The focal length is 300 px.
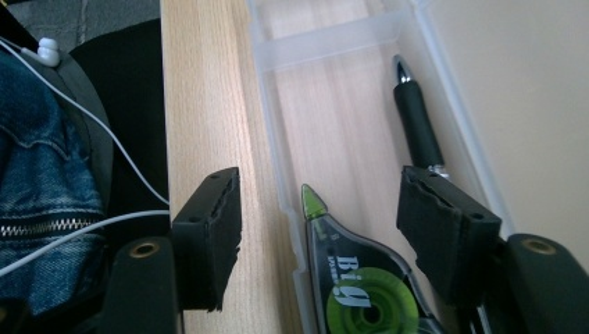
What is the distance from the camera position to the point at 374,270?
0.106 m

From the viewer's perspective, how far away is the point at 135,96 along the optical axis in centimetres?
24.4

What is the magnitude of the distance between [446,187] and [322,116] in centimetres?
7.2

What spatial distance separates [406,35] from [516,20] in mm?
52

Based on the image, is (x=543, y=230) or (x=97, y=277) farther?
(x=97, y=277)

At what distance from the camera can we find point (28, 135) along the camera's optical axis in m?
0.183

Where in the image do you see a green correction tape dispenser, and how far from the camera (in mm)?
(357, 295), 104 mm

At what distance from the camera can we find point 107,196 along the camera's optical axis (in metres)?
0.205

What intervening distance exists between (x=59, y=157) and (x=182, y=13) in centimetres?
11.7

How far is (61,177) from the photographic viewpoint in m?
0.176

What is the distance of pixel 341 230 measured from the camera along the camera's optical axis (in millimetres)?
113

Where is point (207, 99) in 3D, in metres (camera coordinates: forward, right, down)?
(0.150, -0.043, -0.034)

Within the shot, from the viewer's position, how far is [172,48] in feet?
0.527

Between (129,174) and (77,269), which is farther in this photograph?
(129,174)

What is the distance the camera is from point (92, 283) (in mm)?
170

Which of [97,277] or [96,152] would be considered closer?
[97,277]

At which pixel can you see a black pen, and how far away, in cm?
(418, 125), 12.3 cm

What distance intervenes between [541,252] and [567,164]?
0.293ft

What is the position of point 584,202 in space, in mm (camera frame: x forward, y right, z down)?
(119, 115, 14)
